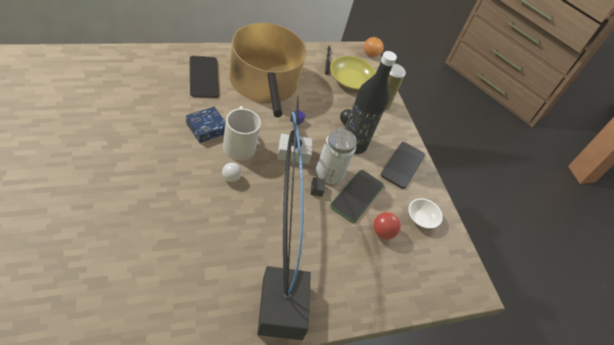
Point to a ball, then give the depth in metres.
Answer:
[231, 172], 1.245 metres

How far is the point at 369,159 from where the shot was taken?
141.1 cm

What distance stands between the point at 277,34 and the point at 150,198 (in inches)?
23.85

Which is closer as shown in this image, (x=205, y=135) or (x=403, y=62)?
(x=205, y=135)

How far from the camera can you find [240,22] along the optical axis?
1829 millimetres

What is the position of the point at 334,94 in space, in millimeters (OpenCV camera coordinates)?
(77, -224, 1539)

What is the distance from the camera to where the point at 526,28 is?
2511mm

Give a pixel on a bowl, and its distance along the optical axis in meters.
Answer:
[351, 71], 1.610 meters

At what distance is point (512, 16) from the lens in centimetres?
253.2

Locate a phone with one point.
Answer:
(203, 77)

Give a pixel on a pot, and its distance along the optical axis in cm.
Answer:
[268, 56], 157.6 cm

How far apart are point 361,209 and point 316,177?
133 millimetres

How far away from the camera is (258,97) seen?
144.5cm

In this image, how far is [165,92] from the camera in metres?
1.412

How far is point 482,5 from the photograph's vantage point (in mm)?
2613

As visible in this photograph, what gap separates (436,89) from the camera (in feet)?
9.119

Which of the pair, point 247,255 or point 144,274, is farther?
point 247,255

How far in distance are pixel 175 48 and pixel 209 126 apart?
0.333 meters

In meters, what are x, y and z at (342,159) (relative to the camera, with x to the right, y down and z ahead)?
(0.082, -0.029, 1.255)

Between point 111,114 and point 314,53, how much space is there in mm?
628

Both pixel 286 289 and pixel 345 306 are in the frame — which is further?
pixel 345 306
